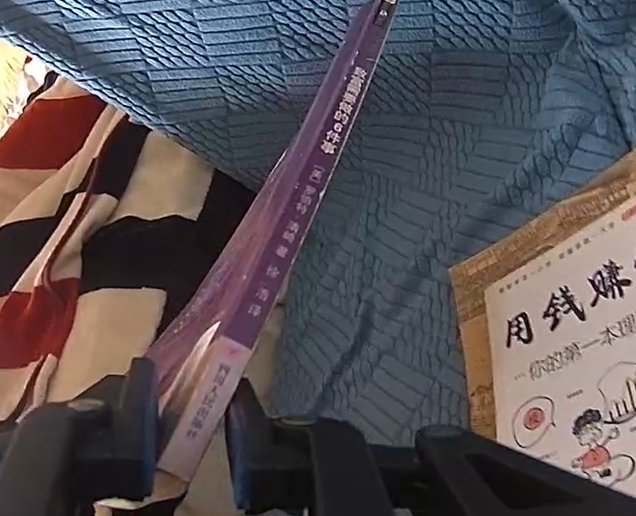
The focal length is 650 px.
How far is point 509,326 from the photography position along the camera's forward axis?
1.240 ft

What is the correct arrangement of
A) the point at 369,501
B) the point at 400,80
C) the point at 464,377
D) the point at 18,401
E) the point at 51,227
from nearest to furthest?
the point at 369,501 < the point at 464,377 < the point at 400,80 < the point at 18,401 < the point at 51,227

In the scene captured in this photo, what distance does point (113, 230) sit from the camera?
0.620 metres

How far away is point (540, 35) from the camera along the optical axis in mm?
432

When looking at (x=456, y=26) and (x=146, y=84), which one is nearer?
(x=456, y=26)

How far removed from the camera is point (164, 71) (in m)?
0.542

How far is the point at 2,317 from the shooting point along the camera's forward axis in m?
0.649

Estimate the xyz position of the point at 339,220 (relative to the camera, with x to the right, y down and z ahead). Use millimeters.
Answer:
(20, -34, 607)

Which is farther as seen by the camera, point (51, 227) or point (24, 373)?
point (51, 227)

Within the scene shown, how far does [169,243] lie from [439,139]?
26.4 centimetres

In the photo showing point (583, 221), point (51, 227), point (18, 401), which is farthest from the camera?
point (51, 227)

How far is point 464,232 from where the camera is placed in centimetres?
45.5

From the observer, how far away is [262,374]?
610 millimetres

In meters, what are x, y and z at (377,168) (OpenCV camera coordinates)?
(0.054, -0.079, 0.577)

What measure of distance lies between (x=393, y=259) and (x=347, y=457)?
0.441m

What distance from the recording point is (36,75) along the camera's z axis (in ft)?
4.355

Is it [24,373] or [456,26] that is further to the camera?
[24,373]

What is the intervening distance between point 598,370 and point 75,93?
2.073 feet

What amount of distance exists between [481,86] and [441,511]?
453 millimetres

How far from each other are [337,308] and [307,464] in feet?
1.542

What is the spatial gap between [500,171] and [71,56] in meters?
0.379

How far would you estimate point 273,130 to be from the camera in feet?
1.913

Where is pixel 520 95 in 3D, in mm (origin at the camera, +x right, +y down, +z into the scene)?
(156, -119, 469)
